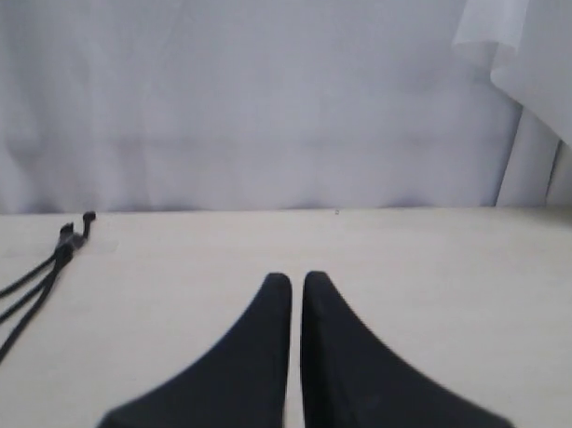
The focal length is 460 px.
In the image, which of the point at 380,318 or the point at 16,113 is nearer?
the point at 380,318

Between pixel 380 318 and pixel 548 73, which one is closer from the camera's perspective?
pixel 380 318

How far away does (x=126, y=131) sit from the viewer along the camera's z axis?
0.678 metres

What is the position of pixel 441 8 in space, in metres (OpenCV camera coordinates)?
(0.214, -0.284, 0.632)

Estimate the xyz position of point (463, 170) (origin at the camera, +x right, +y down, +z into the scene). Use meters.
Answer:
(0.288, -0.071, 0.748)

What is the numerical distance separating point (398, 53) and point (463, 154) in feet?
0.655

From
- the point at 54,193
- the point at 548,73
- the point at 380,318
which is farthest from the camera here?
the point at 54,193

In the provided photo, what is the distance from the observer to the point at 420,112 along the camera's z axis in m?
0.698

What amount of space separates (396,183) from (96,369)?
1.691 ft

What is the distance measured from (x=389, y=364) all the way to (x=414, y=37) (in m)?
0.655

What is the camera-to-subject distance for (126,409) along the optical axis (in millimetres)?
57

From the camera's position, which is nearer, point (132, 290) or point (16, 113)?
point (132, 290)

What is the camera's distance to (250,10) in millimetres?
614

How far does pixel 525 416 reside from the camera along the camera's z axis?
386mm

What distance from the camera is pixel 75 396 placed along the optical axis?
396 mm

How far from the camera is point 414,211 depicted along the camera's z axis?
0.754m

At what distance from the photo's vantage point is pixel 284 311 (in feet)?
0.310

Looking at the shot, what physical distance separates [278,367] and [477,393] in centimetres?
39.7

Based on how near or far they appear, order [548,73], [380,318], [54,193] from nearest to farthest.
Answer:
[380,318]
[548,73]
[54,193]

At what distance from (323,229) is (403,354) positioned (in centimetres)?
27.0

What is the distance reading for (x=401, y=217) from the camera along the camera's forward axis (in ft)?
2.410

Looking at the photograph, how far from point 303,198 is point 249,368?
68.0 cm

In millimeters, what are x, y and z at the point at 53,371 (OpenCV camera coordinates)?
(-208, 141, 420)
